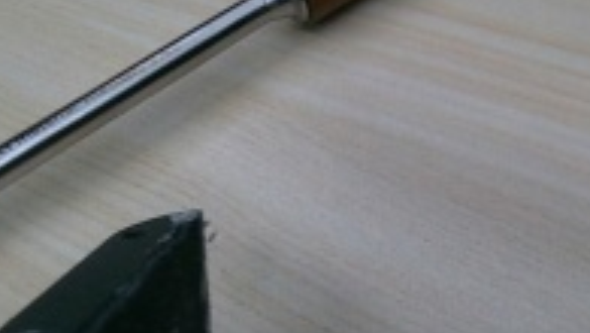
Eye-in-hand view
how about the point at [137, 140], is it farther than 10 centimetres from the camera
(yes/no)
Yes

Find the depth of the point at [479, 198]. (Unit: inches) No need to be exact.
About 5 inches

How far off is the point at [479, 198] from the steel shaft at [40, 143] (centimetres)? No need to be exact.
About 8 centimetres

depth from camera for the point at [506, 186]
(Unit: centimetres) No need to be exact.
About 12 centimetres

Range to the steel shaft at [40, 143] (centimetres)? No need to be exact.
About 13 centimetres

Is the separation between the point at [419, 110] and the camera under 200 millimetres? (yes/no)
Yes

